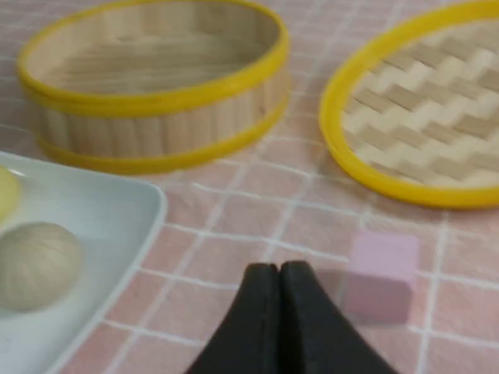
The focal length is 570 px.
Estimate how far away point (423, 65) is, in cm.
48.5
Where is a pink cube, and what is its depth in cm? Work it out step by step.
Pixel: (384, 257)
Edges: (374, 322), (388, 234)
Size in the image = √((388 − 374)² + (322 − 234)²) = 89 px
Real size ≈ 4.7 cm
Distance = focal length × real size / size in the image = 570 × 4.7 / 89 = 30.1 cm
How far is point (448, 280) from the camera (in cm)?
32.5
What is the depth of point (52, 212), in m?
0.389
